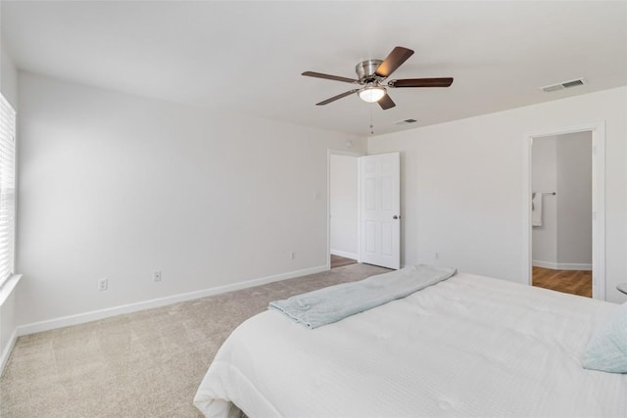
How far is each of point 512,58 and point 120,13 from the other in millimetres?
2919

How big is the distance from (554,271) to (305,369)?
18.9ft

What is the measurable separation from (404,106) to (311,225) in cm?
228

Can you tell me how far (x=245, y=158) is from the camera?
4168mm

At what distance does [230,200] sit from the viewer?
13.3 feet

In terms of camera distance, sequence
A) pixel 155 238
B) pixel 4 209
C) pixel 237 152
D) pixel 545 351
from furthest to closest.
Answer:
pixel 237 152 → pixel 155 238 → pixel 4 209 → pixel 545 351

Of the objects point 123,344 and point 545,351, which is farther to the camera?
point 123,344

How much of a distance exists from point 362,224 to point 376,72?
3.72 meters

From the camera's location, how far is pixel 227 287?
400 cm

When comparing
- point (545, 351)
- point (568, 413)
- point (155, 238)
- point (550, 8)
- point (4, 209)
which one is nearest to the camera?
point (568, 413)

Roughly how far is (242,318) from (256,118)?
8.79ft

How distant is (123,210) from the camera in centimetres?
327

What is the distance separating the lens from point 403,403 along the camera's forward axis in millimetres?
983

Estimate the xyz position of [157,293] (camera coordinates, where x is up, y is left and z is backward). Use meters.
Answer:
(-0.98, 1.82, -3.49)

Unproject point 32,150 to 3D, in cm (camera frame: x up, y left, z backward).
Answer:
(55, 262, -278)

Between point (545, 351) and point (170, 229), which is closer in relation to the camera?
point (545, 351)

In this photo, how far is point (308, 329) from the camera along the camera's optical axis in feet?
5.00

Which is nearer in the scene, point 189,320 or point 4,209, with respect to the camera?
point 4,209

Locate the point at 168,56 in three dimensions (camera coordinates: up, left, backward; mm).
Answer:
(1236, 1168, -2414)

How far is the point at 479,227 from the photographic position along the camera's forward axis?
14.1 ft

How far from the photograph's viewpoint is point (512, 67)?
8.66ft

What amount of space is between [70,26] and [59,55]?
0.57m

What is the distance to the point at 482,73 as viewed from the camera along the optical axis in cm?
278
